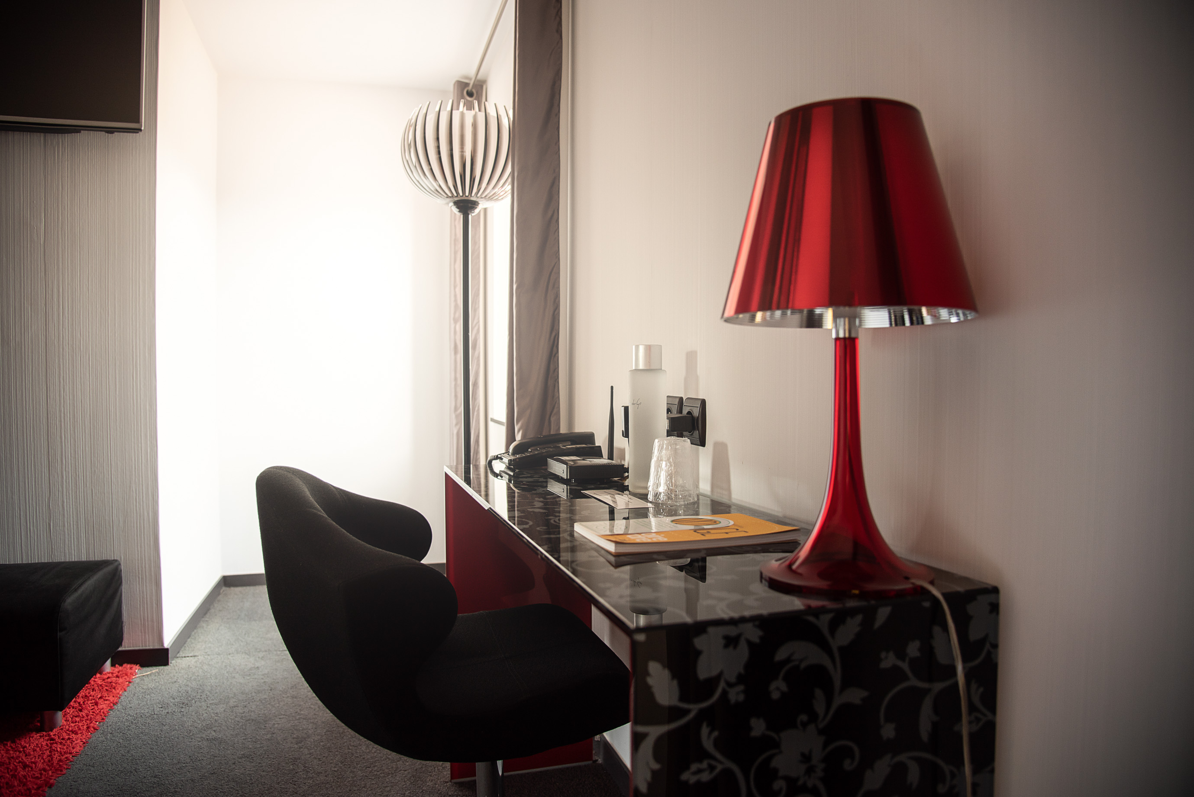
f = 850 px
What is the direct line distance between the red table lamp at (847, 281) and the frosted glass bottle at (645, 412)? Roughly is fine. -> 66 cm
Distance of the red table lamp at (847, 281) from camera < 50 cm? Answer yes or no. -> No
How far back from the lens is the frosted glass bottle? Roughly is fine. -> 134 cm
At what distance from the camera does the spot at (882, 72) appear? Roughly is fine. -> 93 cm
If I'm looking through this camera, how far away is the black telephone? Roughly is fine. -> 158 cm
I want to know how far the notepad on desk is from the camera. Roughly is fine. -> 95 cm
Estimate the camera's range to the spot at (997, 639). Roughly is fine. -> 77 cm
